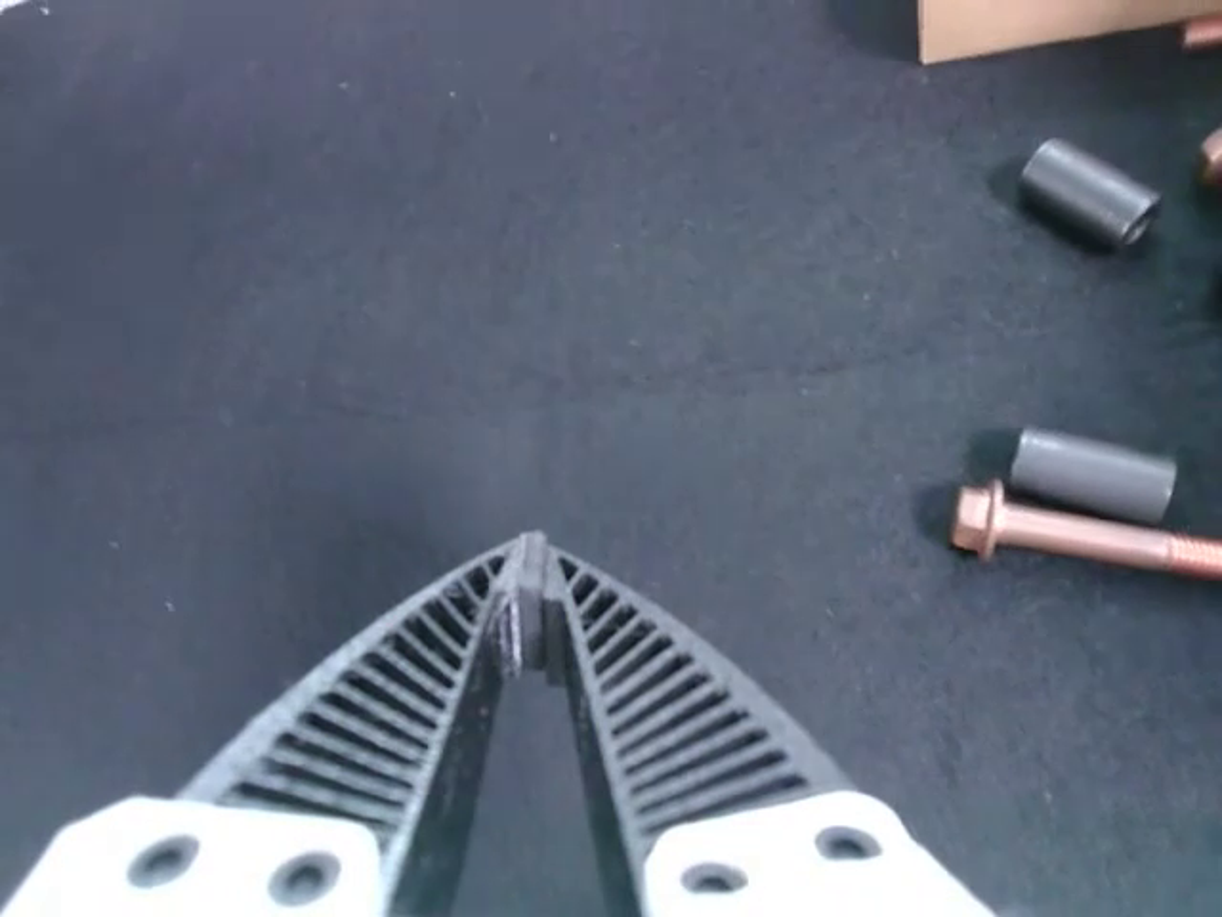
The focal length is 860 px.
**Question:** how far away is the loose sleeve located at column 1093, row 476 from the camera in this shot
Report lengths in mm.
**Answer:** 210 mm

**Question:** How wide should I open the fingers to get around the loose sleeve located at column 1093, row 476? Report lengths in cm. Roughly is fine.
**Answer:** 2 cm

